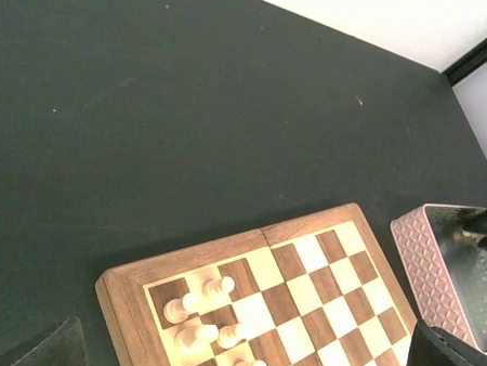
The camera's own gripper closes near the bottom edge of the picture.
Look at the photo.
How far is the fingertip position from the pale pawn @ (193, 337)? Use a full sentence.
Measured at the fingertips, my distance to the pale pawn @ (193, 337) is 18.5 cm.
How far forward of the tool tip is the board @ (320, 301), along the tool axis? Use a full sentence.
In the pointing direction, the distance still to close between the jaws and the board is 22.7 cm.
Does the end effector need a leftward or rightward shift to align with the board? Use a full sentence.
The lateral correction needed for the board is to the right.
